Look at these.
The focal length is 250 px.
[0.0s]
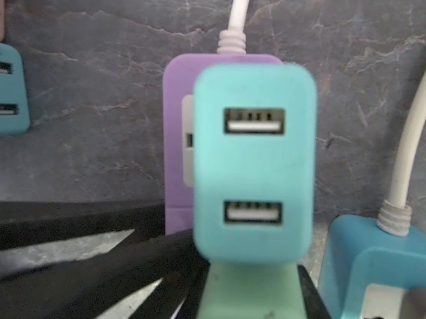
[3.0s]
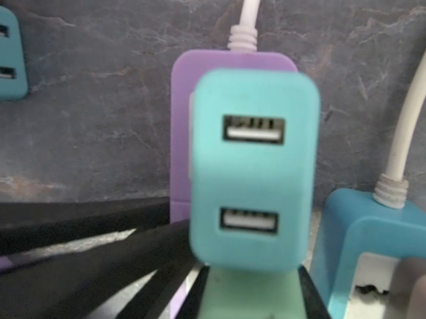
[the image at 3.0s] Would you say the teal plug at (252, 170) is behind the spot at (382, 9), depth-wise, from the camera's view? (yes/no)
No
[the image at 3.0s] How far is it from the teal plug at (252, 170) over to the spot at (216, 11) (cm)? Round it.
10
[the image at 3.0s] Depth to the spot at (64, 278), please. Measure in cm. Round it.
7
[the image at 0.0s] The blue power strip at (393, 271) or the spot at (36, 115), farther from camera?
spot at (36, 115)
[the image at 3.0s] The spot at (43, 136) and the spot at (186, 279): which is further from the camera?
spot at (43, 136)
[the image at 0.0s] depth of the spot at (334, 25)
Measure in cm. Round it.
11
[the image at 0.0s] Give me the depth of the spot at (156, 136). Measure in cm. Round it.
13
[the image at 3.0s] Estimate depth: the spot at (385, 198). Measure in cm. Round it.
11
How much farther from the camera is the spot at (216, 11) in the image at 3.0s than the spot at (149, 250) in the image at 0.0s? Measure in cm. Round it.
3
